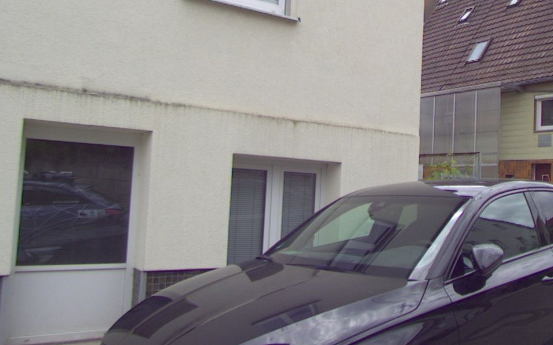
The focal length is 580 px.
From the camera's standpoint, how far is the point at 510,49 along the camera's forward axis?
20415 millimetres

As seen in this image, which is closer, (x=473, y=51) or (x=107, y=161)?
(x=107, y=161)

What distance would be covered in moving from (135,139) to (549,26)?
18503 millimetres

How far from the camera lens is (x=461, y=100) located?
63.9 ft

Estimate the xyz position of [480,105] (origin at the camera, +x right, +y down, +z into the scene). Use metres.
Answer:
(6.86, -2.16, 18.70)

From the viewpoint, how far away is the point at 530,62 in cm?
1901

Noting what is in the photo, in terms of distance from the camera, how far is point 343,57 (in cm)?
621

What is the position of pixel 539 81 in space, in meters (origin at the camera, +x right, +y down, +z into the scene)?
(8.68, -2.90, 18.08)

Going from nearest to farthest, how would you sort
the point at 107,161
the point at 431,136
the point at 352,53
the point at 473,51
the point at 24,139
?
the point at 24,139, the point at 107,161, the point at 352,53, the point at 431,136, the point at 473,51

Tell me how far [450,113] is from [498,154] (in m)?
2.57

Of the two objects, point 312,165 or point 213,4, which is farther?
point 312,165

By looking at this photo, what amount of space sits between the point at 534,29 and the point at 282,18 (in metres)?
17.4

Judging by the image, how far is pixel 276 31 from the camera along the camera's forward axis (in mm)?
5844

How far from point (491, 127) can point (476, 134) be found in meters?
0.62

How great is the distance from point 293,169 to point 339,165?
1.64ft

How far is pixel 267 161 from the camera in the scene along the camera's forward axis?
599 cm

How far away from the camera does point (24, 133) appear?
16.5 feet

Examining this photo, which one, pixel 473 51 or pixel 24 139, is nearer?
pixel 24 139

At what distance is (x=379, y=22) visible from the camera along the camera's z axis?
643 centimetres

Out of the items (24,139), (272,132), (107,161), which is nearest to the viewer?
(24,139)

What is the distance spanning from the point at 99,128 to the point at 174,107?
69 cm

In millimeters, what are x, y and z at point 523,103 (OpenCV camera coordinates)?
(8390, -2240, 18687)

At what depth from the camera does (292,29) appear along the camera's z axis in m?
5.92
